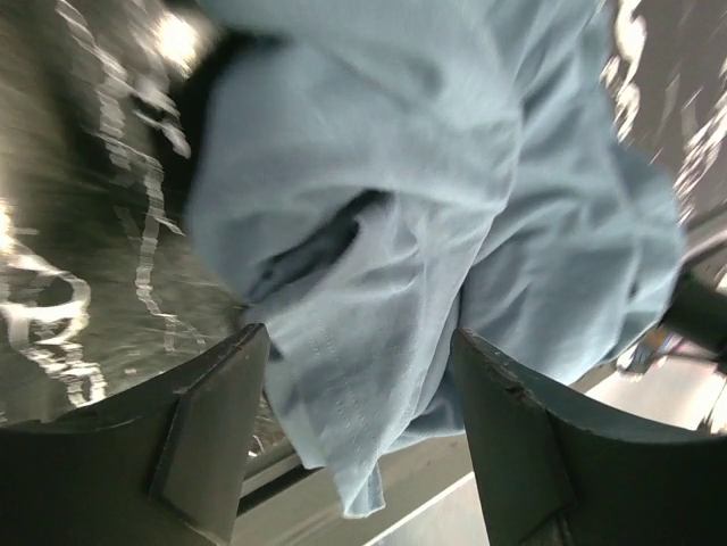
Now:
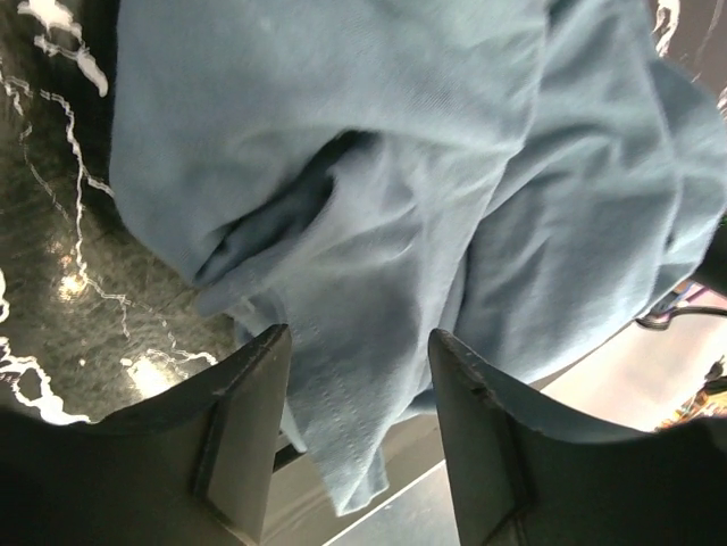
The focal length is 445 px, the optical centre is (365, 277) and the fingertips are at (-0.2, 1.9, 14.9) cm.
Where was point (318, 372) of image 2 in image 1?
[333, 385]
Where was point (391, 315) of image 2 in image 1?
[395, 339]
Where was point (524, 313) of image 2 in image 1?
[509, 347]
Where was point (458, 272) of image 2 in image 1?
[452, 310]
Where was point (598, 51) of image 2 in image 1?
[566, 134]
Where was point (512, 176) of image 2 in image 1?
[498, 231]
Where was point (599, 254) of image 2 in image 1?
[572, 299]
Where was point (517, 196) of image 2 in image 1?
[502, 247]
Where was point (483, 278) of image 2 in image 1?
[474, 316]
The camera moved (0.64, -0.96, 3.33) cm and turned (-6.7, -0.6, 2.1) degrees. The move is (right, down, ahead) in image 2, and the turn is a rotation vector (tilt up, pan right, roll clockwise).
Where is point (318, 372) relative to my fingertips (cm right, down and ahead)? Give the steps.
Same point in image 1: (333, 385)
Lens distortion: small
With the camera's turn undone = (333, 385) rotated by (6.7, 0.6, -2.1) degrees = (341, 332)
Shift in y = 332 - 372 = -40 px
Pixels from centre = 332 - 277 = 55 px
Depth = (focal length * move down - pixels from centre * move ahead) / shift = (445 * (-0.96) - 55 * 3.33) / (-40) = (-427.2 - 183.15) / (-40) = -610.35 / (-40) = 15.3 cm
Right of the camera = (x - centre x) * depth / focal length = (318 - 365) * 15.3 / 445 = -1.6 cm
Down from the camera = (y - centre y) * depth / focal length = (372 - 277) * 15.3 / 445 = 3.3 cm
Offset = (right, down, depth) - fingertips = (-1.6, 3.3, 15.3) - (-0.2, 1.9, 14.9) = (-1.4, 1.4, 0.4) cm
Between the fingers? maybe
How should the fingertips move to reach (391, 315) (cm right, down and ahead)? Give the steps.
Same point in image 1: (395, 339)
Lens distortion: small
With the camera's turn undone = (395, 339) rotated by (6.7, 0.6, -2.1) degrees = (401, 285)
Shift in y = 285 - 315 = -30 px
Pixels from centre = 285 - 277 = 8 px
Depth = (focal length * move down - pixels from centre * move ahead) / shift = (445 * (-0.96) - 8 * 3.33) / (-30) = (-427.2 - 26.64) / (-30) = -453.84 / (-30) = 15.1 cm
Right of the camera = (x - centre x) * depth / focal length = (391 - 365) * 15.1 / 445 = 0.9 cm
Down from the camera = (y - centre y) * depth / focal length = (315 - 277) * 15.1 / 445 = 1.3 cm
Offset = (right, down, depth) - fingertips = (0.9, 1.3, 15.1) - (-0.2, 1.9, 14.9) = (1.1, -0.6, 0.2) cm
Between the fingers? maybe
